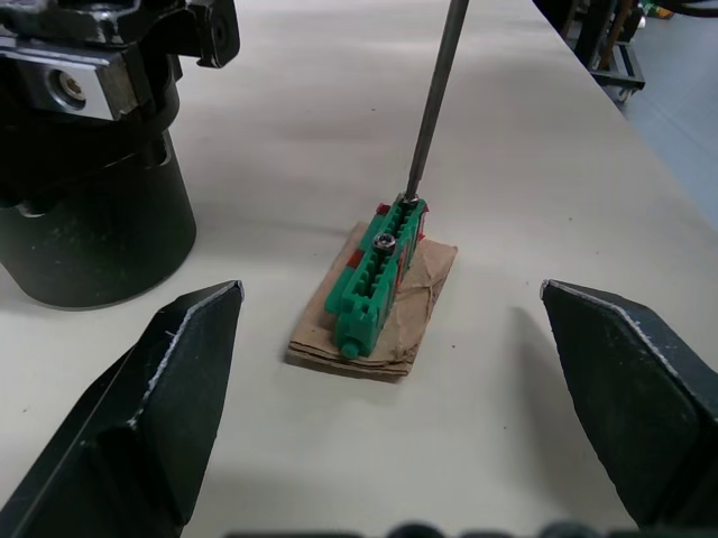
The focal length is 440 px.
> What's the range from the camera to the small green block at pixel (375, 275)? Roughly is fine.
10 cm.
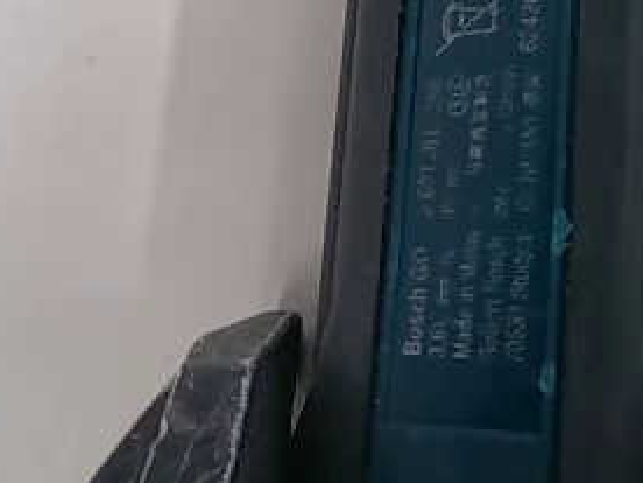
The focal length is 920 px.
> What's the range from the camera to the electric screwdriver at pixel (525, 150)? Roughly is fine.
7 cm.
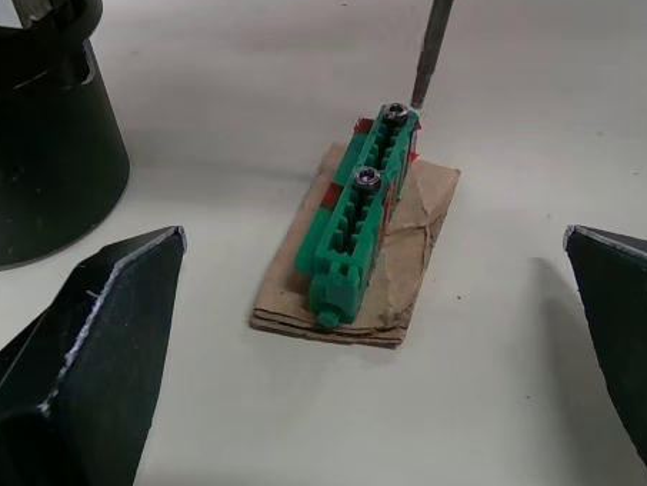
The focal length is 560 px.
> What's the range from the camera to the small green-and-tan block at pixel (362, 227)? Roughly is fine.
10 cm.
